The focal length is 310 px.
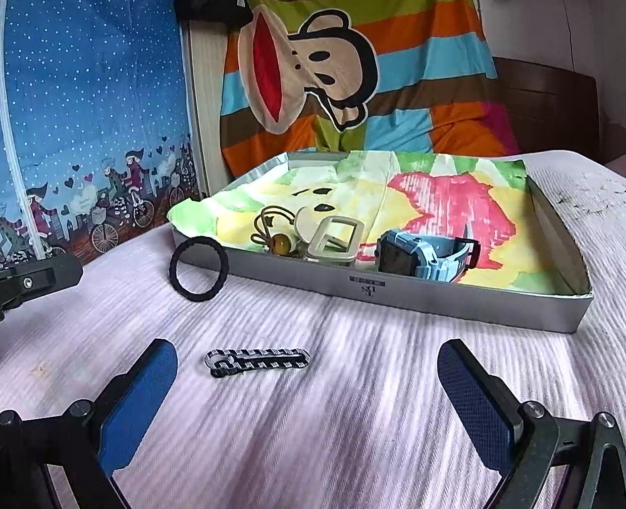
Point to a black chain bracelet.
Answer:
[256,361]

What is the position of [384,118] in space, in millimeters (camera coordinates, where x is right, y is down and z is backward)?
(307, -575, -1200)

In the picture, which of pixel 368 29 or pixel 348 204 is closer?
pixel 348 204

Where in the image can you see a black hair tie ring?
[171, 269]

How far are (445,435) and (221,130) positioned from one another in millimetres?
1485

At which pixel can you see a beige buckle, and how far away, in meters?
[335, 238], 0.234 meters

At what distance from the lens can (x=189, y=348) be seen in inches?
7.01

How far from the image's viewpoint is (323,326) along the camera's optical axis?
0.632 ft

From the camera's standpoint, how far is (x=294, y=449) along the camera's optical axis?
4.94 inches

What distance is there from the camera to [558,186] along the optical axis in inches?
12.10

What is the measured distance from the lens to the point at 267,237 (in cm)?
25.4

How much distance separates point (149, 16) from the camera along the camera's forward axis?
0.758m

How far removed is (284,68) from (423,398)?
56.70 inches

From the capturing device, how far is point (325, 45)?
1.269 meters

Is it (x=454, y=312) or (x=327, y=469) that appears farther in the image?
(x=454, y=312)

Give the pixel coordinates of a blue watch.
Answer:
[422, 257]

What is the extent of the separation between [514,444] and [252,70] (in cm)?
154.2

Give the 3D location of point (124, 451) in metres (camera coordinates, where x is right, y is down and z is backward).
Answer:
(-0.052, 0.055, -0.062)

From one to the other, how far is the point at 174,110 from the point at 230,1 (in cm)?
56.1

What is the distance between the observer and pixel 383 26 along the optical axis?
1.186 meters

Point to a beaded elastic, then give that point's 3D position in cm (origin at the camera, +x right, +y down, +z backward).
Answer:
(273, 241), at (-3.2, -1.1, -24.9)

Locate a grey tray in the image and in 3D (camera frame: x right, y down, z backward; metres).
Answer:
[403, 292], at (0.058, 0.025, -0.193)

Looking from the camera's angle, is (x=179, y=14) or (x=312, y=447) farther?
(x=179, y=14)
